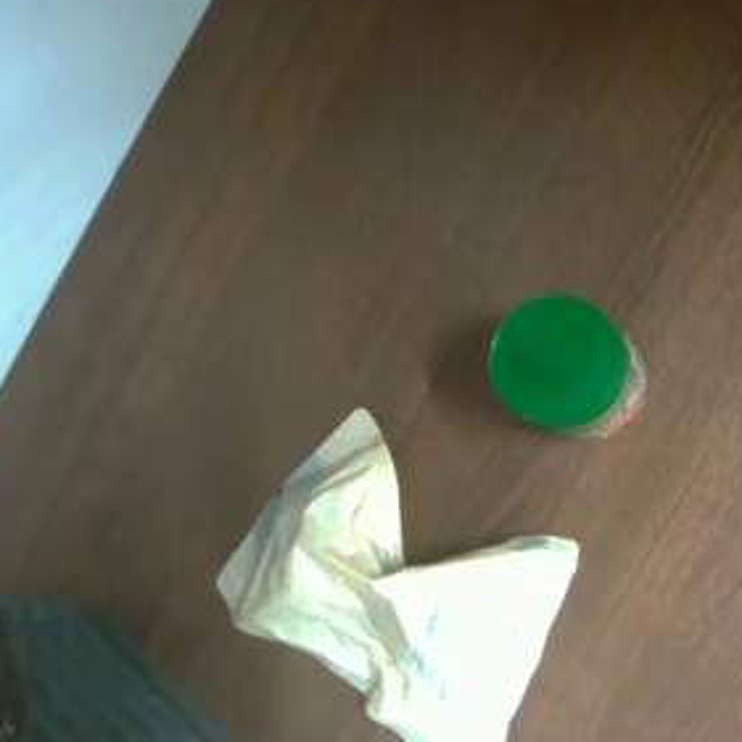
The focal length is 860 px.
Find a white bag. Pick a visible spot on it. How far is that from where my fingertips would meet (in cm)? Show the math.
Where the fingertips would meet: pixel (471, 663), depth ~ 9.5 cm
White bag: pixel (423, 632), depth ~ 45.5 cm
Forward = object depth - fingertip depth = 45.5 - 9.5 = 36.0 cm
Right of the fingertips ~ -2.6 cm
Down from the fingertips ~ 11.6 cm
Straight-line distance = sqrt(forward**2 + right**2 + down**2) = sqrt(36.0**2 + (-2.6)**2 + 11.6**2) = 37.9 cm
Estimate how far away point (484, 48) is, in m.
0.573
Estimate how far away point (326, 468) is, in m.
0.538
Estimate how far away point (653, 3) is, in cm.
53.4
